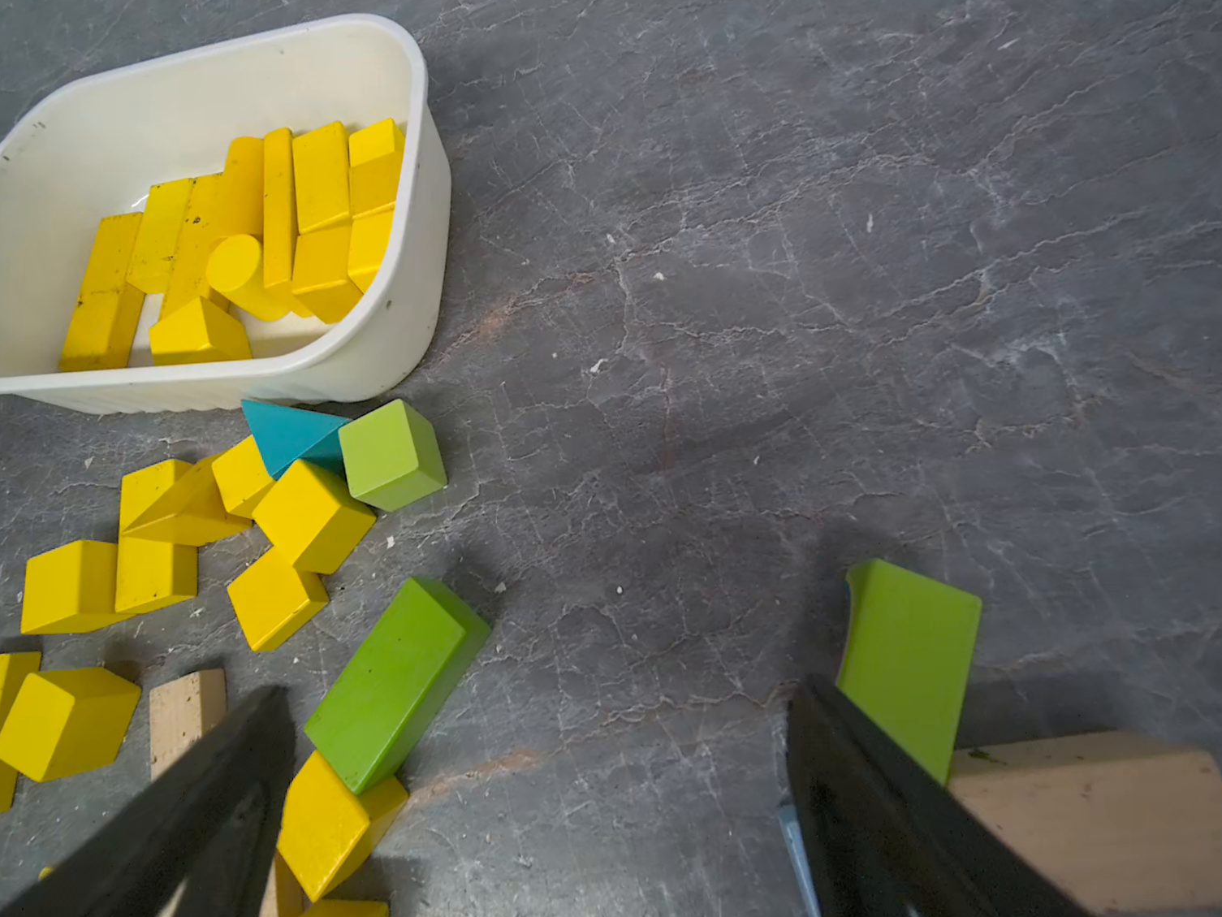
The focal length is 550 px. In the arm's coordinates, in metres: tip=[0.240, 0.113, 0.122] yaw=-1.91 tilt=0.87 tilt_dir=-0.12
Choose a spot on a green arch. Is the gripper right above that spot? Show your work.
Green arch: at (908, 662)
Where the gripper would land: (612, 689)
Offset right in the picture: about 0.088 m
Offset up in the picture: about 0.010 m
Picture right, in the arm's axes = (cos(yaw), sin(yaw)) = (cos(-1.91), sin(-1.91)) = (-0.333, -0.943)
Picture up, in the arm's axes = (-sin(yaw), cos(yaw)) = (0.943, -0.333)
Move = offset right * picture right + offset up * picture up = 0.088 * (-0.333, -0.943) + 0.010 * (0.943, -0.333) = (-0.020, -0.086) m
Goal = tip + move = (0.240, 0.113) + (-0.020, -0.086) = (0.220, 0.027) m
Distance to move = sqrt((-0.020)^2 + (-0.086)^2) = 0.088 m
Lined up (within 0.02 m)? 0.088 >= 0.02, so no
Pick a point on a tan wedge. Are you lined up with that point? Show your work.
Tan wedge: at (1107, 813)
Where the gripper would land: (612, 689)
Offset right in the picture: about 0.125 m
Offset up in the picture: about -0.022 m
Picture right, in the arm's axes = (cos(yaw), sin(yaw)) = (cos(-1.91), sin(-1.91)) = (-0.333, -0.943)
Picture up, in the arm's axes = (-sin(yaw), cos(yaw)) = (0.943, -0.333)
Move = offset right * picture right + offset up * picture up = 0.125 * (-0.333, -0.943) + (-0.022) * (0.943, -0.333) = (-0.062, -0.111) m
Goal = tip + move = (0.240, 0.113) + (-0.062, -0.111) = (0.178, 0.002) m
Distance to move = sqrt((-0.062)^2 + (-0.111)^2) = 0.127 m
Lined up (within 0.02 m)? 0.127 >= 0.02, so no
